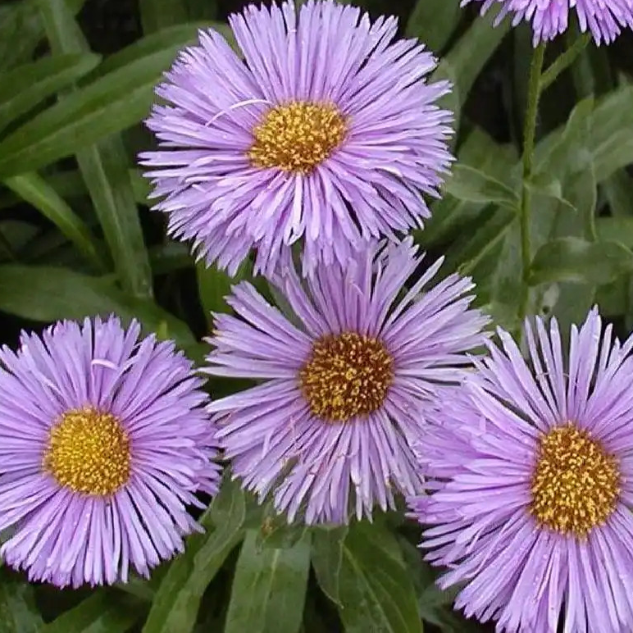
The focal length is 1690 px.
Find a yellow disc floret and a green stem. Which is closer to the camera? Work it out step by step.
Yellow disc floret: pixel (573, 482), depth ~ 23.3 cm
Green stem: pixel (528, 171), depth ~ 25.7 cm
Comparison: 23.3 < 25.7
Answer: yellow disc floret
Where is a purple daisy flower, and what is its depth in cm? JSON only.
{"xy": [298, 137], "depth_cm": 23.7}
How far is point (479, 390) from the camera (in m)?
0.227
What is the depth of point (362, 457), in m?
0.249
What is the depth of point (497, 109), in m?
0.372
